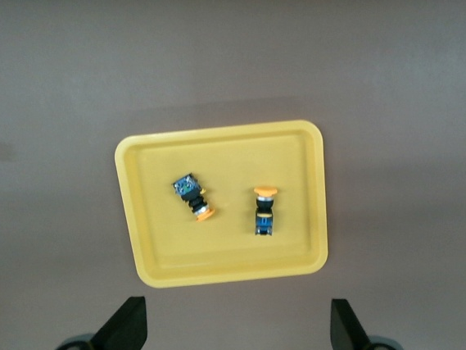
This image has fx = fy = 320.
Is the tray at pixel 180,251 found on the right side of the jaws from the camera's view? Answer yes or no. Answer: No.
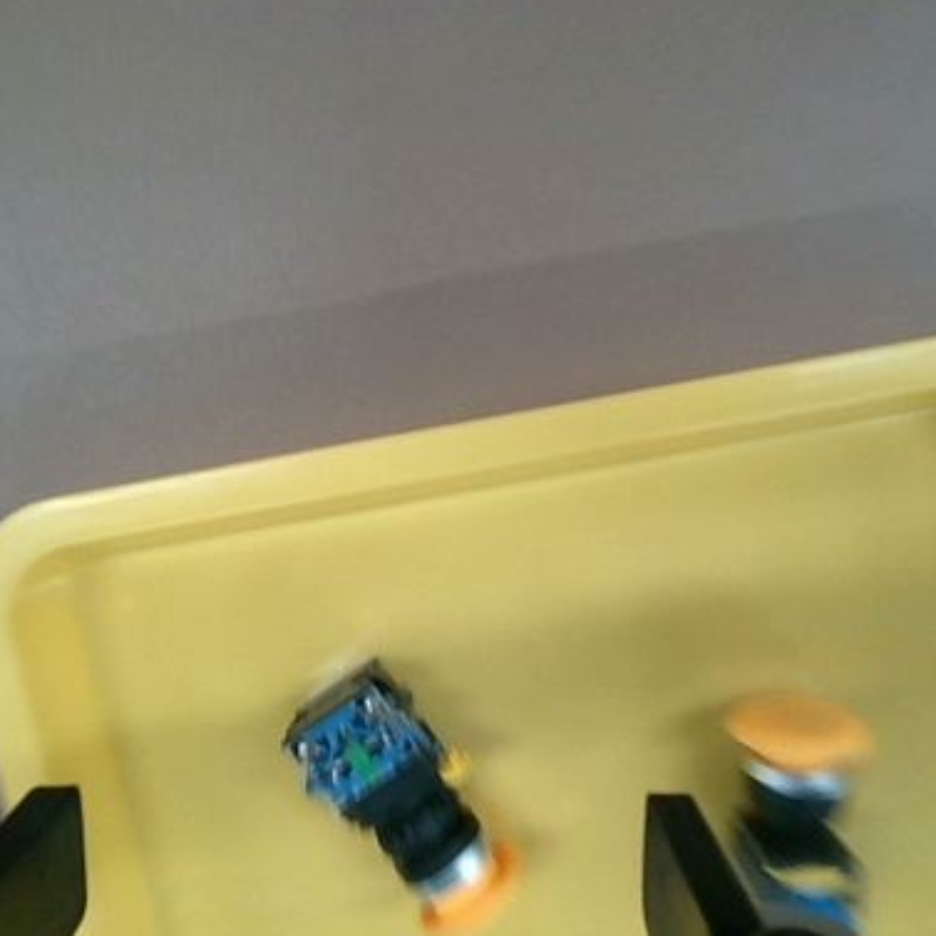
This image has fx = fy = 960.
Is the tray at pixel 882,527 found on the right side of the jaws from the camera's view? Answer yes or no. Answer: Yes.
